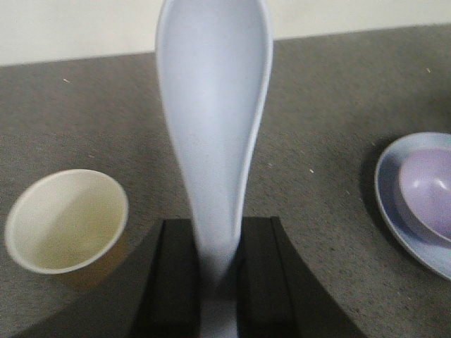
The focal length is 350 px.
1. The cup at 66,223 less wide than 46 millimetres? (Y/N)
N.
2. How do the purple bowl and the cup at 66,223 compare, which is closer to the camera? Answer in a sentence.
It looks like the cup is nearer.
